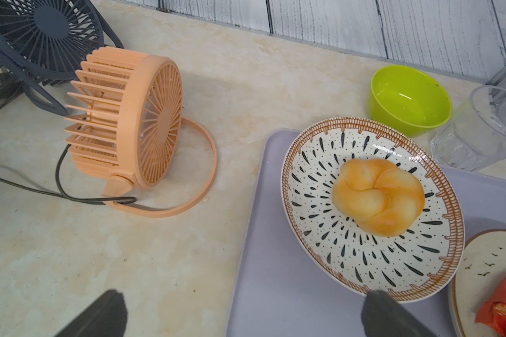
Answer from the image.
The left-right offset of the cup located at (488,132) with respect to the end effector is 272 mm right.
Straight-line range from the fingertips to the plate located at (407,264): 248 mm.
The arm brings its fingertips to the tray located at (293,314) by translating the gripper 45 mm right, 160 mm down and 95 mm forward.
To grasp the green bowl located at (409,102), the jaws have to slide right.
